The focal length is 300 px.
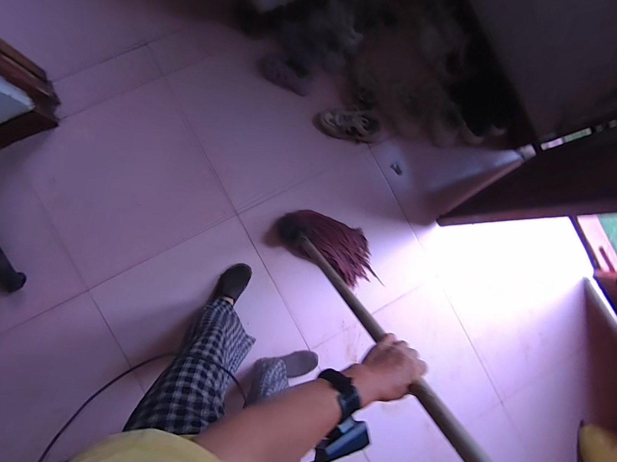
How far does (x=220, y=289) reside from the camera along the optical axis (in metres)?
1.079

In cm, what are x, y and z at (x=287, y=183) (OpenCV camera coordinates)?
(-9.0, -20.5, 126.8)

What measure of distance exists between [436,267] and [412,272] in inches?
3.86

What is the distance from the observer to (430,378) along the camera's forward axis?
3.776 ft

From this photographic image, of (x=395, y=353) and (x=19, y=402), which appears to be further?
(x=19, y=402)

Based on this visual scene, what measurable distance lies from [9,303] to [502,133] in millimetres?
1923

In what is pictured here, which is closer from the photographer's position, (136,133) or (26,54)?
(136,133)

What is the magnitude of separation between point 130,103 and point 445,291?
1424 millimetres

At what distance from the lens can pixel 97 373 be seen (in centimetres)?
101.1

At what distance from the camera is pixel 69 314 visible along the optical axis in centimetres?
105.9

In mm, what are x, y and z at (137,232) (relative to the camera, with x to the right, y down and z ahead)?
(-691, 7, 1198)

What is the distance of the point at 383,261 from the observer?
1.186m

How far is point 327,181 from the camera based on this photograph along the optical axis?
1.258 metres

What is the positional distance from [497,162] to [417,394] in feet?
3.965

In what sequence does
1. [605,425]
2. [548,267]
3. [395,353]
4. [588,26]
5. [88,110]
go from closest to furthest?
[395,353] → [588,26] → [88,110] → [548,267] → [605,425]

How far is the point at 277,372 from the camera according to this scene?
39.74 inches

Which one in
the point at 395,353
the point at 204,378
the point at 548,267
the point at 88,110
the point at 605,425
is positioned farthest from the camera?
the point at 605,425

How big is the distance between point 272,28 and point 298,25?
0.096 meters

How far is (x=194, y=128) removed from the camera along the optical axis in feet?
3.819

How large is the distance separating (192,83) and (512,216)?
4.050ft

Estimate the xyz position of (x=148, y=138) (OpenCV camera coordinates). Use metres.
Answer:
(-0.636, -0.368, 1.178)

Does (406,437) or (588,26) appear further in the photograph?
(406,437)

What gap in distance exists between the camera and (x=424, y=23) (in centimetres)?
110.6
